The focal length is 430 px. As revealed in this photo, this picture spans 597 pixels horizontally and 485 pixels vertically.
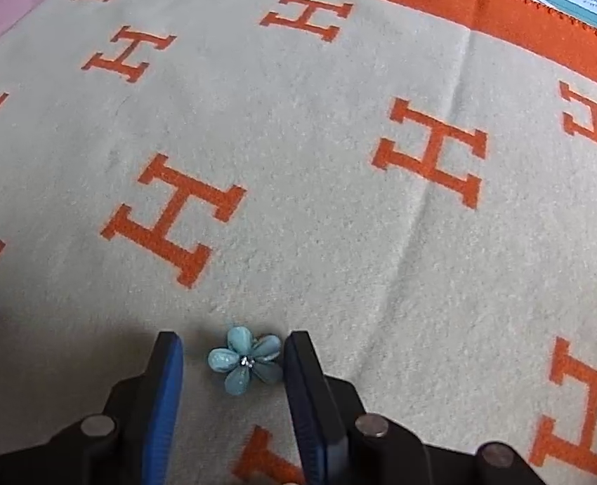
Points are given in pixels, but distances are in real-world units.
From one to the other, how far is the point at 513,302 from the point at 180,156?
142 mm

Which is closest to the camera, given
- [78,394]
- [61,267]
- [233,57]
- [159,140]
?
[78,394]

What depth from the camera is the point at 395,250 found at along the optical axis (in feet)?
0.488

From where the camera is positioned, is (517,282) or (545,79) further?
(545,79)

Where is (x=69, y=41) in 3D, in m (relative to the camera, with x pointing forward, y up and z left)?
(0.230, 0.134, 0.146)

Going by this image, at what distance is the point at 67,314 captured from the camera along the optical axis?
138 mm

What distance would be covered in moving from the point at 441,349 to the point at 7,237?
177 mm

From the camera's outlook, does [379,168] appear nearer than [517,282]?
No

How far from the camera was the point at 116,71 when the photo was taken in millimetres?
207

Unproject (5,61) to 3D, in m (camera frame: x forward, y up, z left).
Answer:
(0.227, 0.127, 0.199)

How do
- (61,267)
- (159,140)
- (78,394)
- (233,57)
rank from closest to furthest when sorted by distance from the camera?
1. (78,394)
2. (61,267)
3. (159,140)
4. (233,57)

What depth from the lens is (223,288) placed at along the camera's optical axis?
14.3cm

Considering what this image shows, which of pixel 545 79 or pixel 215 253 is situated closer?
pixel 215 253

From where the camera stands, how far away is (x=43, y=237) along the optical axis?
0.155 metres

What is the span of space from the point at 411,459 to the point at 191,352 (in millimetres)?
83

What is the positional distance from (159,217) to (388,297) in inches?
3.53

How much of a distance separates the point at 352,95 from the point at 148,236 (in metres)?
0.110

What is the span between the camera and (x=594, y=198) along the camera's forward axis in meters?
0.158

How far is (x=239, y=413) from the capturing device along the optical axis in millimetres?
122

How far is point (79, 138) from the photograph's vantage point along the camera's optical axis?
0.597ft

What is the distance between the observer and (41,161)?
0.176 meters

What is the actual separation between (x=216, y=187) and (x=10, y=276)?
9.4 cm

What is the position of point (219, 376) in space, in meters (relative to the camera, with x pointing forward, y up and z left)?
(0.128, -0.042, 0.024)
